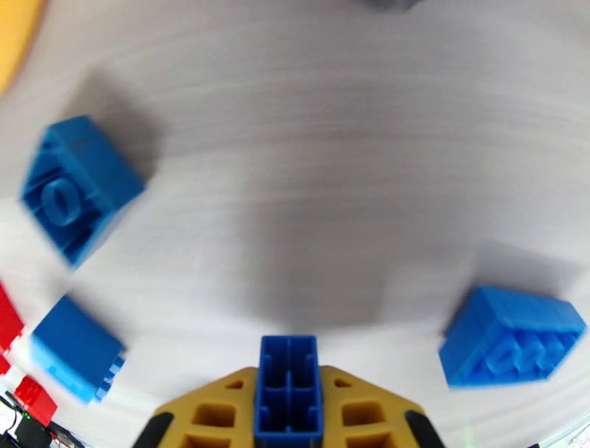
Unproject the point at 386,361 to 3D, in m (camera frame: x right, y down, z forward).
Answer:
(0.036, 0.052, 0.108)

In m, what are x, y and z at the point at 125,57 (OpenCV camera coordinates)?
(-0.048, -0.048, 0.067)

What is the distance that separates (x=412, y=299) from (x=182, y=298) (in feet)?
0.256

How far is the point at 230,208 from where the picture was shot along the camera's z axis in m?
0.086

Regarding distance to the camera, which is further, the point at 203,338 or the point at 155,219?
the point at 203,338

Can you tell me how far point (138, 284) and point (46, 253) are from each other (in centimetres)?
5.3

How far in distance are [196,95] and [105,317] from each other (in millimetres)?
103

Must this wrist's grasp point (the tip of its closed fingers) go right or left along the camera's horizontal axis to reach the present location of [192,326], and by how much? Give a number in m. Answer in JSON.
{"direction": "left", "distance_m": 0.040}

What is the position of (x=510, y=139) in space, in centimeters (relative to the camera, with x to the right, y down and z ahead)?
(6.2, -2.5, 6.8)

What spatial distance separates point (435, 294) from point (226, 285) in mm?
69

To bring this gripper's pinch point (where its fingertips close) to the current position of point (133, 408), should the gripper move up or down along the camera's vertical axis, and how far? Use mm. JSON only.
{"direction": "down", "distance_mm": 69}

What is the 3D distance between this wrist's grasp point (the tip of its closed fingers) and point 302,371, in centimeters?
1.3

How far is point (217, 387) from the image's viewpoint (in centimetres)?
7.4

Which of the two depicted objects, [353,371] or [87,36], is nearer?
[87,36]

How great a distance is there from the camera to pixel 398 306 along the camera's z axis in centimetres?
9.6

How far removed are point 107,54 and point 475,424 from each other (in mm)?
254

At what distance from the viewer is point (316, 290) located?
95 mm

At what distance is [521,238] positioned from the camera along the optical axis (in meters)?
0.081

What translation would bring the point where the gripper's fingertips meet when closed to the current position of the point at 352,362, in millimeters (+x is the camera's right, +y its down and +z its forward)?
(21, 2, 20)

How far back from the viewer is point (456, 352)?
8.6 cm

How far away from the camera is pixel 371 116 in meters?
0.071

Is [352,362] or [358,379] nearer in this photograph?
[358,379]

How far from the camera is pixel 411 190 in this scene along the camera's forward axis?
0.078 metres

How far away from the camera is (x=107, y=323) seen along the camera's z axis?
0.379 feet
